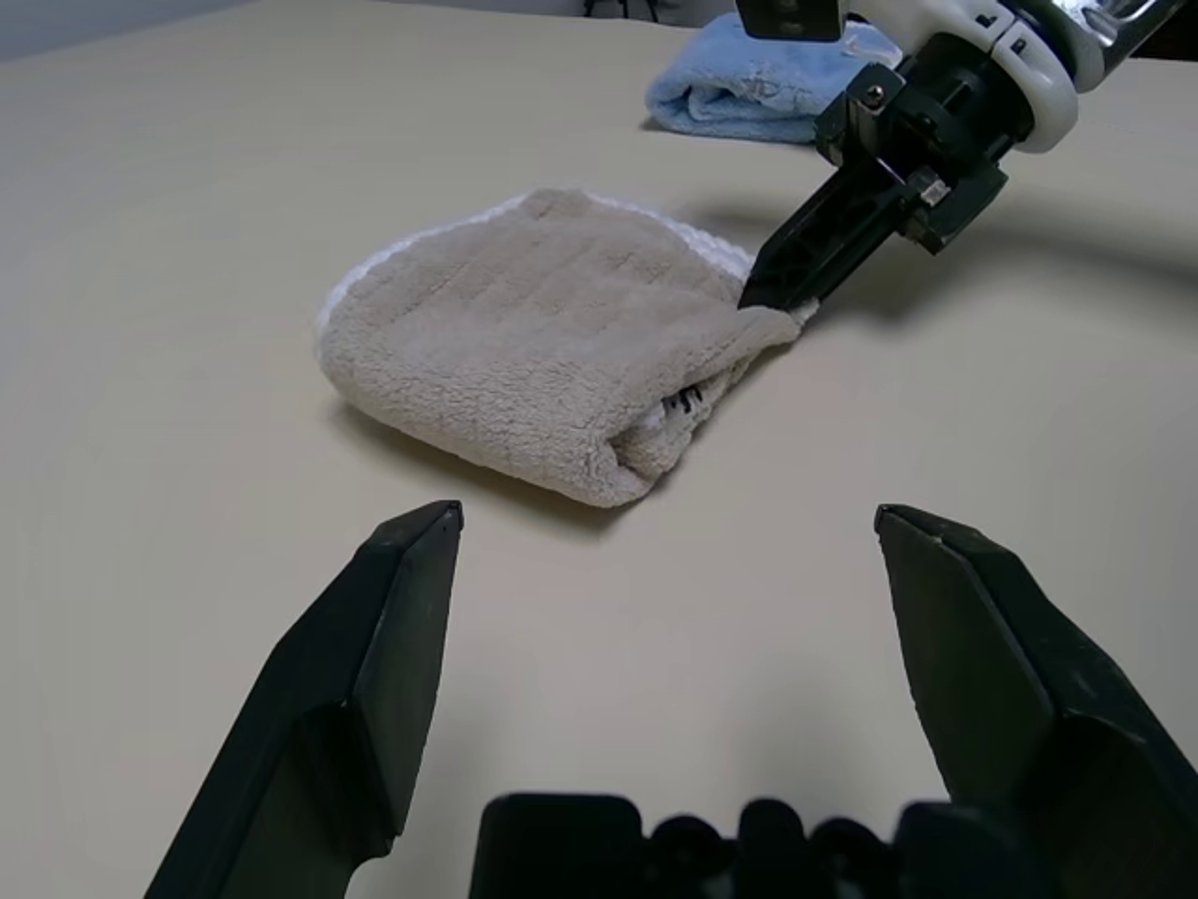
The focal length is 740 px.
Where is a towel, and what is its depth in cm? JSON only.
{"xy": [551, 338], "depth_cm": 25.3}
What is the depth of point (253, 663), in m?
0.198
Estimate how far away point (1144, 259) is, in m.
0.361
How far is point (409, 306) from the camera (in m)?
0.263
